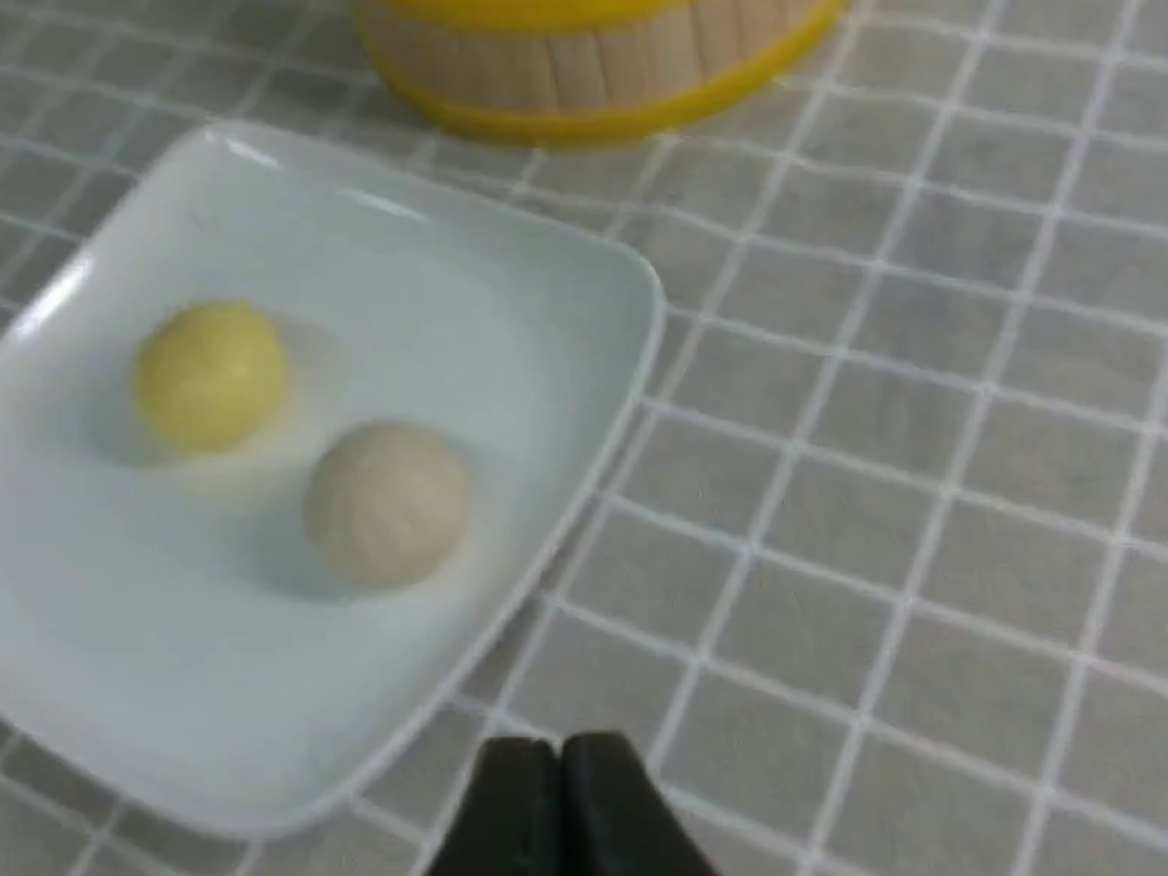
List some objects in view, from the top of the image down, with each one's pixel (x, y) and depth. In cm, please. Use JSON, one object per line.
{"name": "yellow ball", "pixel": [214, 373], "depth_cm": 46.4}
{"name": "beige ball", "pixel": [387, 505], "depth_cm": 41.2}

